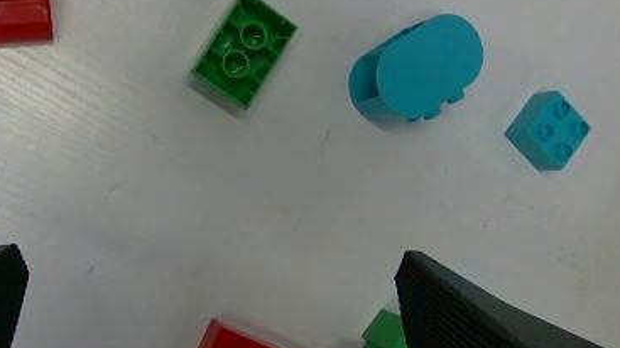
**Question:** With the camera looking straight north, which compass direction, west or east, leads from the green brick at 254,34 toward the small teal brick at 549,130?
**Answer:** east

**Question:** Suppose the small teal brick at 549,130 gets carried past the green brick at 254,34 to its far side. Would it go left or right across the image?
**Answer:** left

**Question:** In a NumPy image array indexed as img[row, col] with row 0 at the top, is the row index of the green brick at 254,34 larger than that of the small teal brick at 549,130?
**Answer:** no

**Question:** If each object's y is its pixel distance from the top edge of the image, which is nearer zero, the small teal brick at 549,130 or the green brick at 254,34?
**Answer:** the green brick

